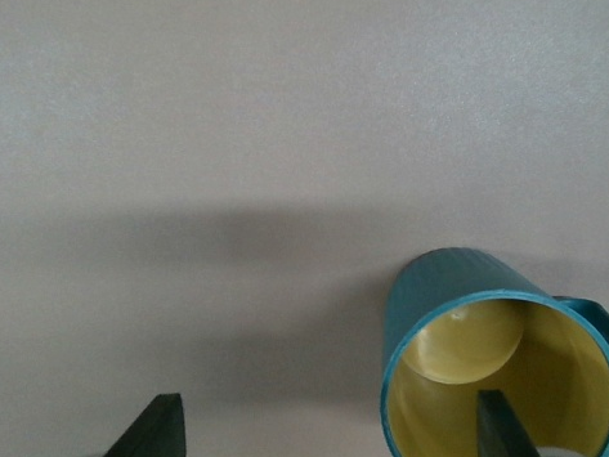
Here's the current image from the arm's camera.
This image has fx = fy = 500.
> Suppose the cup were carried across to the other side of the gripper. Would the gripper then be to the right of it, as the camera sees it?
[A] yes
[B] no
[A]
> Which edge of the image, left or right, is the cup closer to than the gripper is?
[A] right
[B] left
[A]
